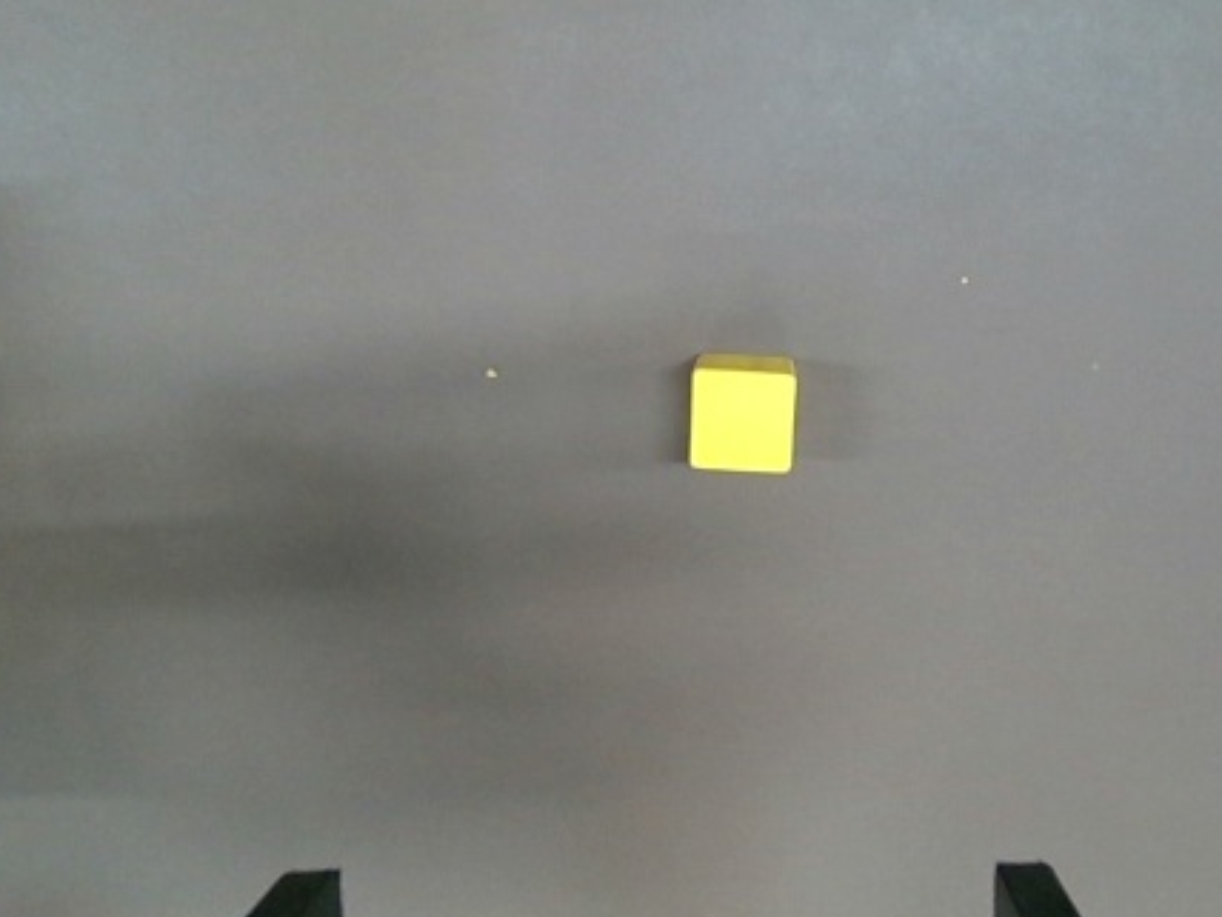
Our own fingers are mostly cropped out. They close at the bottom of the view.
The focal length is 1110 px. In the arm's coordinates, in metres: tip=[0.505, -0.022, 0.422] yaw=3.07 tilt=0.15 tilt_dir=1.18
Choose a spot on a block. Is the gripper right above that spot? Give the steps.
Block: pixel (746, 395)
Going straight down, the gripper lands at: (750, 402)
Offset right in the image ≈ -0.001 m
Offset up in the image ≈ 0.003 m
Image right, in the arm's axes = (cos(yaw), sin(yaw)) = (cos(3.07), sin(3.07)) = (-0.997, 0.072)
Image up, in the arm's axes = (-sin(yaw), cos(yaw)) = (-0.072, -0.997)
Move = offset right × image right + offset up × image up = -0.001 × (-0.997, 0.072) + 0.003 × (-0.072, -0.997) = (0.001, -0.003) m
Goal = tip + move = (0.505, -0.022) + (0.001, -0.003) = (0.506, -0.025) m
Length of the move = √(0.001² + (-0.003)²) = 0.003 m
Lined up (within 0.02 m)? 0.003 < 0.02, so yes
